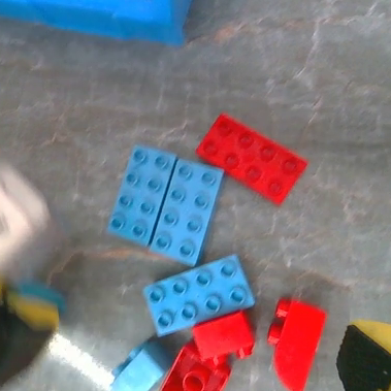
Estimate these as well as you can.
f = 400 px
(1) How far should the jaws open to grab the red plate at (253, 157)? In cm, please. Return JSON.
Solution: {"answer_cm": 3.2}
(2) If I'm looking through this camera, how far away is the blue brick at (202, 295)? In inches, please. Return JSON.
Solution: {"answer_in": 9.9}
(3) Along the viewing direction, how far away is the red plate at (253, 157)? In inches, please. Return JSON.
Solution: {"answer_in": 10.0}
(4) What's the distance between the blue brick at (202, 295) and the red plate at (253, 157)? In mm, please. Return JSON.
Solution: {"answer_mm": 93}
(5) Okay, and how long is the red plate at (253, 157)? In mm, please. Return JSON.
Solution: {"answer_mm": 63}
